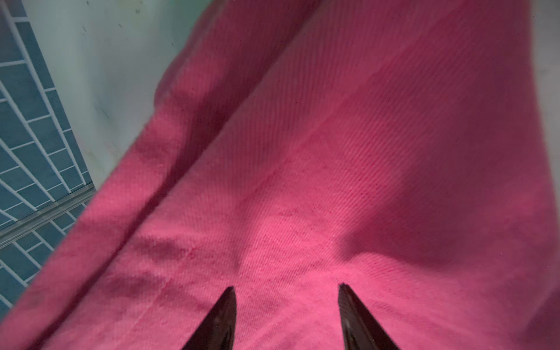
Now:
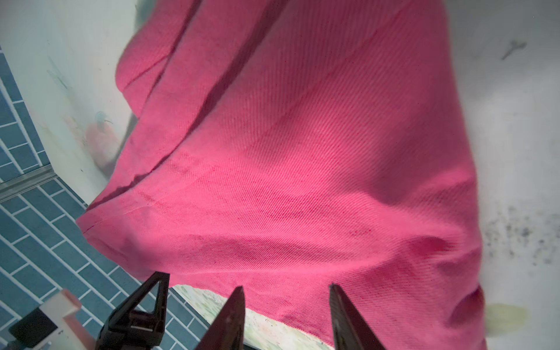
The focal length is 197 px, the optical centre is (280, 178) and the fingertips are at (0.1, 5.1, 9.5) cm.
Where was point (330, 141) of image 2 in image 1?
[364, 169]
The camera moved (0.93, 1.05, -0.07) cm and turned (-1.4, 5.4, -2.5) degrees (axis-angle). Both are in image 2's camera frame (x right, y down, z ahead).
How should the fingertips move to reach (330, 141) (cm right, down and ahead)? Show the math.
Match in image 1: (364, 169)
Lens distortion: small, but non-square pixels can throw off triangulation
Depth by eye ≈ 9.8 cm
Right of the camera = (x - centre x) × depth / focal length = (330 - 280) × 9.8 / 197 = 2.5 cm
Down from the camera = (y - centre y) × depth / focal length = (141 - 178) × 9.8 / 197 = -1.8 cm
Offset = (right, down, depth) - fingertips = (2.5, -1.8, 9.8) - (0.1, 5.1, 9.5) = (2.4, -6.9, 0.3) cm
If I closed now, would that point be between the fingertips? no
